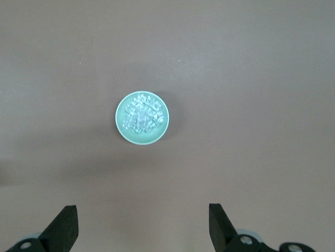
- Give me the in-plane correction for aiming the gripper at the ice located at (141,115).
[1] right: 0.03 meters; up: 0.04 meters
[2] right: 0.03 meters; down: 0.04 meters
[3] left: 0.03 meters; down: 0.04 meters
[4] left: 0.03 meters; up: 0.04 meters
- 4
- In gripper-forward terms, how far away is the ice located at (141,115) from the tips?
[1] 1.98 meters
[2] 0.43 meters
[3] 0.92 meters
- 2
